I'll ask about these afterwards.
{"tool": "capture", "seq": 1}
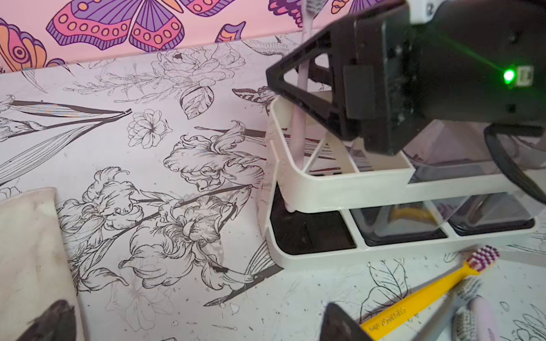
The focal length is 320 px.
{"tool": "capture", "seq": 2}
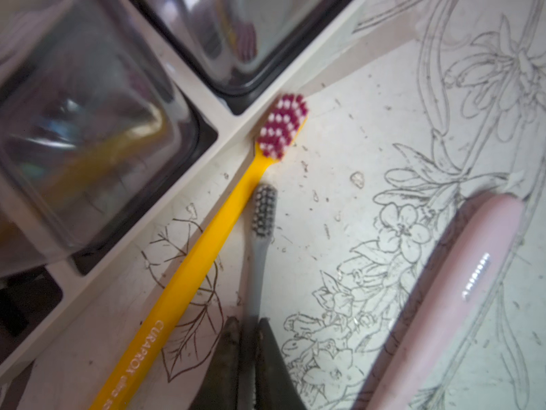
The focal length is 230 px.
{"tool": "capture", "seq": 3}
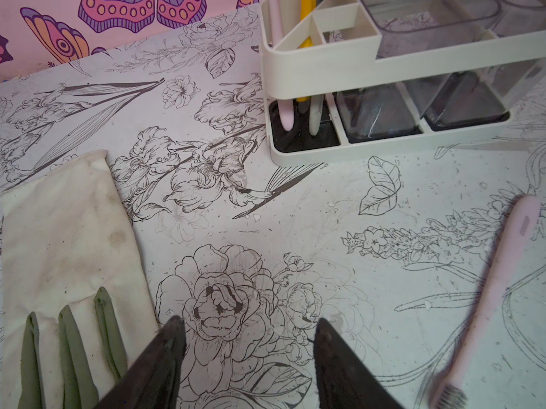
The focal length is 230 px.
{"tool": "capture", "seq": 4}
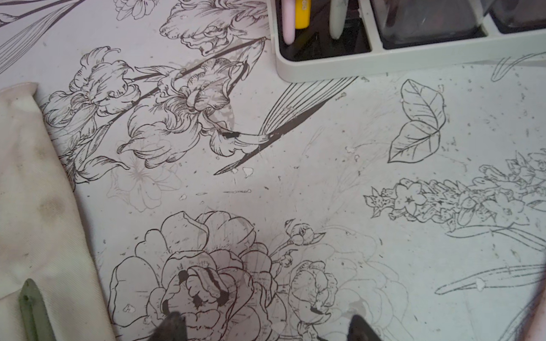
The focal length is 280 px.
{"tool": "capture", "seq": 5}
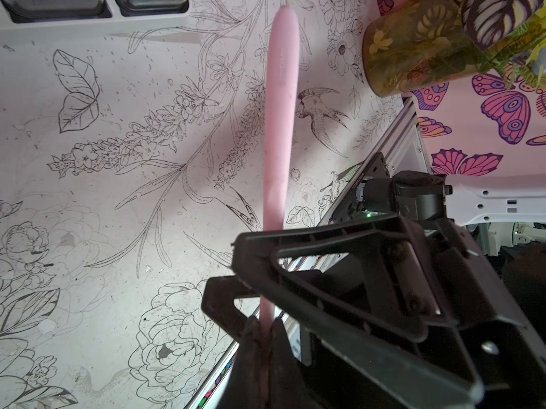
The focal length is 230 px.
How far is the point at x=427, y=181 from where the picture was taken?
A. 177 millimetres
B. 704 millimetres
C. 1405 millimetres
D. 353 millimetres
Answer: D
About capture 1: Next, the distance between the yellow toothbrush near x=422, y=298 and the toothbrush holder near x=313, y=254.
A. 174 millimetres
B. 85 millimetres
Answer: B
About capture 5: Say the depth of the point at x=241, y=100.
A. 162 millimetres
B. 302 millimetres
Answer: B
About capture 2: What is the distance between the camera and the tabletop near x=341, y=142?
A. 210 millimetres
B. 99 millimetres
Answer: B
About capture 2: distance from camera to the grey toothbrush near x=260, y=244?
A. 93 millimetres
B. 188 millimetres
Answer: A
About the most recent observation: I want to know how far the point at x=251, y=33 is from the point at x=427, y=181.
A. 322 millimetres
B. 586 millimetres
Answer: A
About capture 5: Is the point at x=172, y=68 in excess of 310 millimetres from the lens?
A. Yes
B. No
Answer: B
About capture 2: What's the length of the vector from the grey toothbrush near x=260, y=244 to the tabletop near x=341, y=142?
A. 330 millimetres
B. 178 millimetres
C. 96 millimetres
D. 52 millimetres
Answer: D
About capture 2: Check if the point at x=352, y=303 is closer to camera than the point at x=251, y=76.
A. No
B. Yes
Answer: A
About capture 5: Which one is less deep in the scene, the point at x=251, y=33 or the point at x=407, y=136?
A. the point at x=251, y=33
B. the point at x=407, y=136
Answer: A
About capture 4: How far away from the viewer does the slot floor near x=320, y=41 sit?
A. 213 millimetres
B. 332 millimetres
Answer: A
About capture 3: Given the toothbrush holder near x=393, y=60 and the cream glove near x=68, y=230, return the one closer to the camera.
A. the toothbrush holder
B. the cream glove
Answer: A
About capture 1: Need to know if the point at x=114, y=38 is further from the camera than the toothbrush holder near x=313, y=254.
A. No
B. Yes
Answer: B
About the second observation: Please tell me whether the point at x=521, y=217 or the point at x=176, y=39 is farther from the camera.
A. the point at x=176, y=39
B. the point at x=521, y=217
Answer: B
